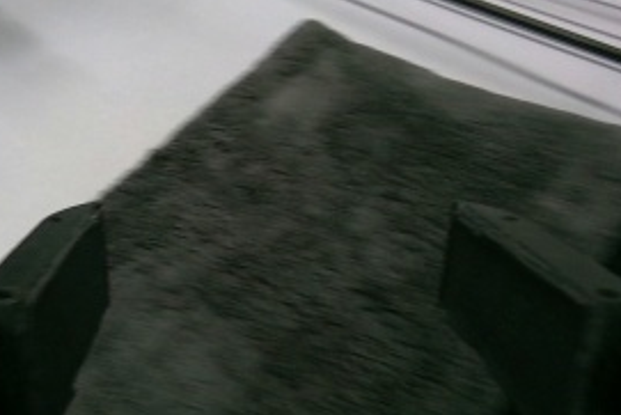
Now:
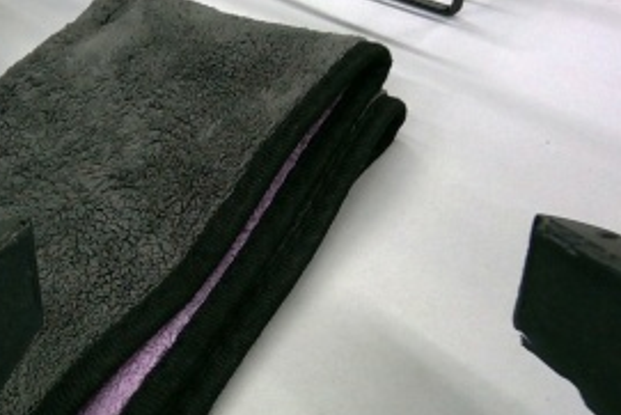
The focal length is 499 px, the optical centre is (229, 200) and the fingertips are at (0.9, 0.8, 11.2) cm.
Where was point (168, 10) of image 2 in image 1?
[374, 69]
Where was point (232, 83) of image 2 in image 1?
[494, 179]
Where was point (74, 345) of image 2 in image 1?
out of view
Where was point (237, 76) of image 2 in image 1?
[497, 170]
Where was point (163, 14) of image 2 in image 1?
[370, 74]
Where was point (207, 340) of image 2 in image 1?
out of view
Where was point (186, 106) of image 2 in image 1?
[437, 204]
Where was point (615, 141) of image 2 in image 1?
out of view
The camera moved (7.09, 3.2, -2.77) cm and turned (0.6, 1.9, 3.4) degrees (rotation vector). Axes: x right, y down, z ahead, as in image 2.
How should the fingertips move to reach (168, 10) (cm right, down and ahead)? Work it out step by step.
In image 1: (374, 69)
Lens distortion: small
With the camera's turn undone = (374, 69) rotated by (-0.6, -1.9, -3.4) degrees = (348, 68)
Shift in x = 348 - 168 = 180 px
Pixels from centre = 348 - 229 = 119 px
Depth = (focal length × move right - pixels from centre × move ahead) / shift = (499 × 7.09 - 119 × (-2.77)) / 180 = (3537.91 - (-329.63)) / 180 = 3867.54 / 180 = 21.5 cm
Right of the camera = (x - centre x) × depth / focal length = (168 - 229) × 21.5 / 499 = -2.6 cm
Down from the camera = (y - centre y) × depth / focal length = (10 - 200) × 21.5 / 499 = -8.2 cm
Offset = (right, down, depth) - fingertips = (-2.6, -8.2, 21.5) - (0.9, 0.8, 11.2) = (-3.5, -9.0, 10.3) cm
Between the fingers? no
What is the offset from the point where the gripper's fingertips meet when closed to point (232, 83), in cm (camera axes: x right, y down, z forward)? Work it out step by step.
In image 1: (494, 179)
Lens distortion: small
With the camera's turn undone = (494, 179) rotated by (-0.6, -1.9, -3.4) degrees = (472, 170)
Shift in x = 472 - 232 = 240 px
Pixels from centre = 472 - 229 = 243 px
Depth = (focal length × move right - pixels from centre × move ahead) / shift = (499 × 7.09 - 243 × (-2.77)) / 240 = (3537.91 - (-673.11)) / 240 = 4211.02 / 240 = 17.5 cm
Right of the camera = (x - centre x) × depth / focal length = (232 - 229) × 17.5 / 499 = 0.1 cm
Down from the camera = (y - centre y) × depth / focal length = (83 - 200) × 17.5 / 499 = -4.1 cm
Offset = (right, down, depth) - fingertips = (0.1, -4.1, 17.5) - (0.9, 0.8, 11.2) = (-0.8, -4.9, 6.3) cm
Between the fingers? no
